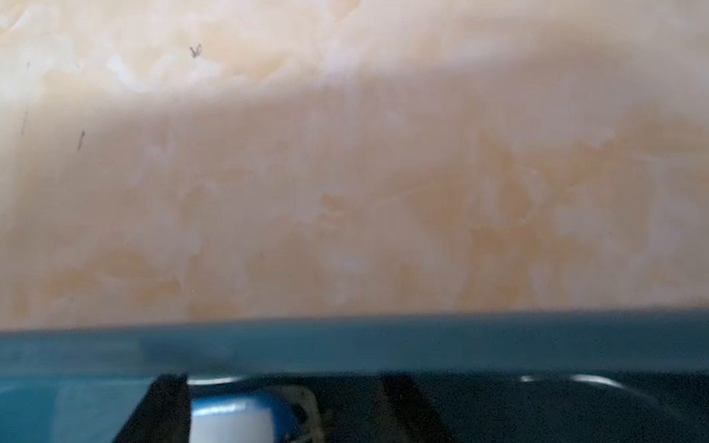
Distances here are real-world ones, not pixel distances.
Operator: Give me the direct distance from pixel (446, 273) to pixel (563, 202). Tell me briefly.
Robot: My estimate is 3.3 centimetres.
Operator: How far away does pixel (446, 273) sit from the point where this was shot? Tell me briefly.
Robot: It's roughly 12.4 centimetres from the lens.
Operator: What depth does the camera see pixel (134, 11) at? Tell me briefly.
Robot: Its depth is about 13.8 centimetres.
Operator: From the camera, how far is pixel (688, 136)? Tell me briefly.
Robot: 12.4 centimetres, roughly.
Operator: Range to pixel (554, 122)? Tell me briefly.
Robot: 12.6 centimetres.
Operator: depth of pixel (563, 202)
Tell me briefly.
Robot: It's roughly 12.4 centimetres from the lens.
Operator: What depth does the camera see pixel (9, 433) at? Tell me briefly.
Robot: Close to 12.5 centimetres.
